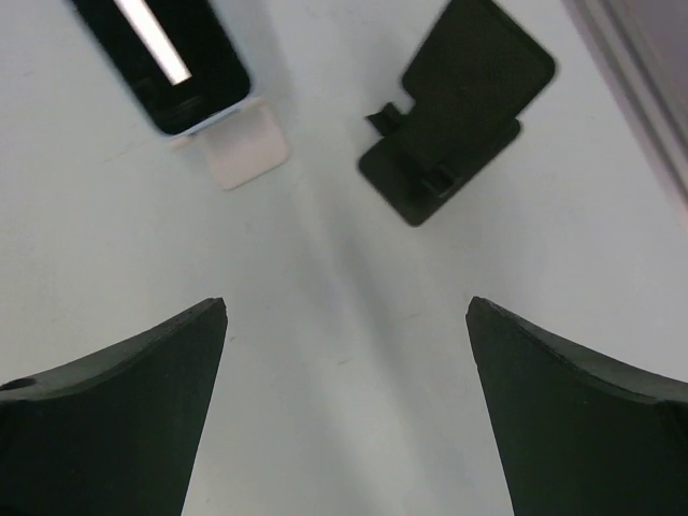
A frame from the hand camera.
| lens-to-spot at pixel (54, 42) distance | 36.2 cm |
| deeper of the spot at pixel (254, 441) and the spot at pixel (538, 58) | The spot at pixel (254, 441) |
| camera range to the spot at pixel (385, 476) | 30.7 cm |
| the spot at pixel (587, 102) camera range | 31.7 cm |
